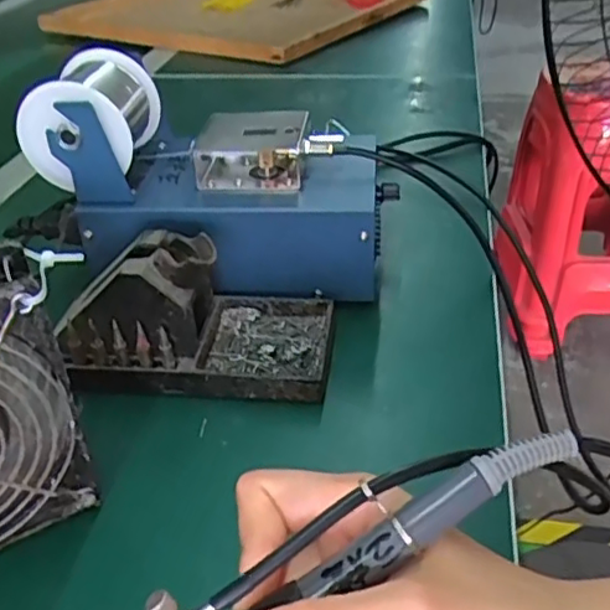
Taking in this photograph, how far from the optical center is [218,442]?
0.355 metres

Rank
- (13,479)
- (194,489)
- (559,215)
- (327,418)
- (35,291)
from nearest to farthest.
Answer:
(35,291)
(13,479)
(194,489)
(327,418)
(559,215)

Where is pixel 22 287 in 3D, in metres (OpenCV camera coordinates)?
(-0.103, -0.007, 0.258)

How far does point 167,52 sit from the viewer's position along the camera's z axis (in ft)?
3.297

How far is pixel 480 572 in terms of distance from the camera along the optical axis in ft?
0.714

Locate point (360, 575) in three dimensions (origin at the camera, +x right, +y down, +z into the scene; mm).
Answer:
(16, 80, 211)

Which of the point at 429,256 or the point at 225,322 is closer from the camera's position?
the point at 225,322

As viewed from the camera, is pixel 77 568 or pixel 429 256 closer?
pixel 77 568

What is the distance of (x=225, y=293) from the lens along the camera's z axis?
0.444m

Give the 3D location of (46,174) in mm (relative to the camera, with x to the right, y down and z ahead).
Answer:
(-153, -77, 418)

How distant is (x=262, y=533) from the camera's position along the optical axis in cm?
22.6

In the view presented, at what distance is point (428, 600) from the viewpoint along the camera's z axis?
20.0 cm

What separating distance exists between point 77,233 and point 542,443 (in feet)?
1.030

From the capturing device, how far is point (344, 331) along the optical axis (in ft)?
1.404

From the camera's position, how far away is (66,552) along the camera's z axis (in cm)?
30.6

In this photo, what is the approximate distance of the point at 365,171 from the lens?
442mm

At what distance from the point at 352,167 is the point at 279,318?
103 millimetres

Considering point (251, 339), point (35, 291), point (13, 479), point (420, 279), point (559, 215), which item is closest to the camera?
point (35, 291)

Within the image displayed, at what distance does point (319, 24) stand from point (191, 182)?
835 millimetres

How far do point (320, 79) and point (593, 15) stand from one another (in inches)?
12.75

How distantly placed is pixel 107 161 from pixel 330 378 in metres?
0.179

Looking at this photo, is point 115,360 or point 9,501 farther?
point 115,360

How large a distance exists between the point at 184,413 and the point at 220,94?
22.36 inches
